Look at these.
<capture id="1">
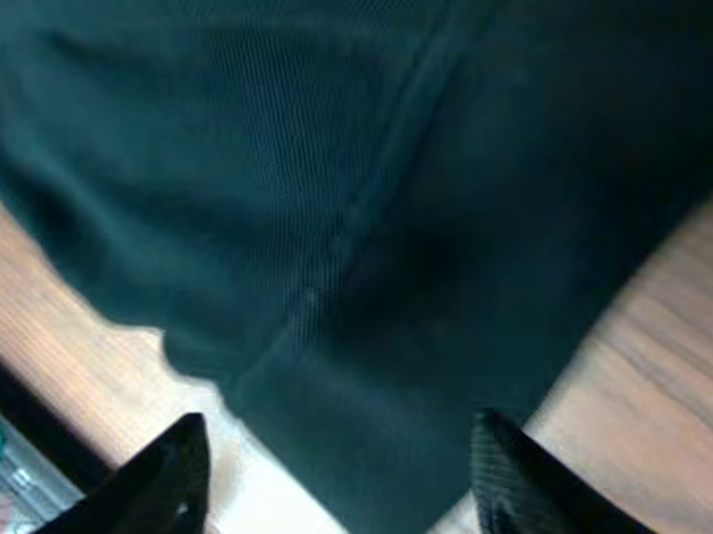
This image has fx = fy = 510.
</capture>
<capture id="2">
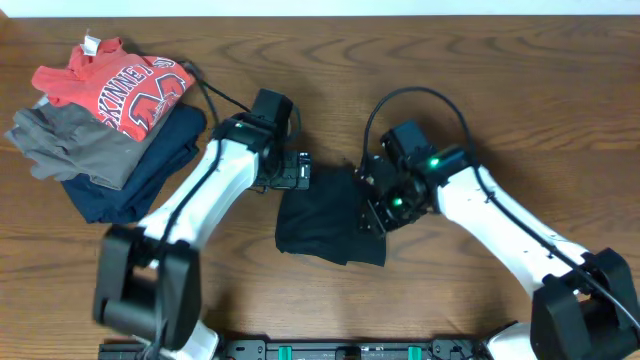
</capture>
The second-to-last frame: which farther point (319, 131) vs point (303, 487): point (303, 487)
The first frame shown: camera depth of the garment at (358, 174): 0.162 m
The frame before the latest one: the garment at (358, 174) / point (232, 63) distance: 0.056 m
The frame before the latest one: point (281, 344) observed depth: 0.192 m
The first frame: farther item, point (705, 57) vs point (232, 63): point (232, 63)
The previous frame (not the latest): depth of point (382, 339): 0.177 m
